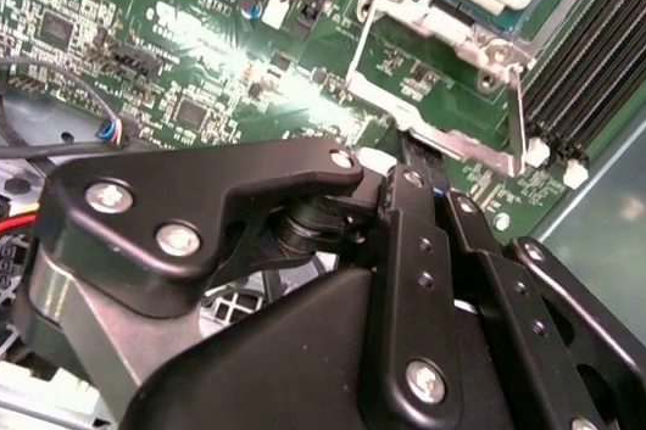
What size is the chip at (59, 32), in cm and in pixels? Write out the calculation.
True size ≈ 1.2 cm
Endpoints: (42, 24), (71, 38)
Size in pixels = sqrt((71 - 42)^2 + (38 - 24)^2) = 32 px
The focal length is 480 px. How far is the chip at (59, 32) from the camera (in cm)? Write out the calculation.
Distance = focal length * true size / size in pixels = 480 * 1.2 / 32 = 18.0 cm
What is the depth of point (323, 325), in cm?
7.3
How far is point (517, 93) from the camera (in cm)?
19.4
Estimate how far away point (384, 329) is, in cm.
7.0
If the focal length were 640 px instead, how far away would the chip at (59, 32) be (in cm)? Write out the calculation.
Distance = focal length * true size / size in pixels = 640 * 1.2 / 32 = 24.0 cm
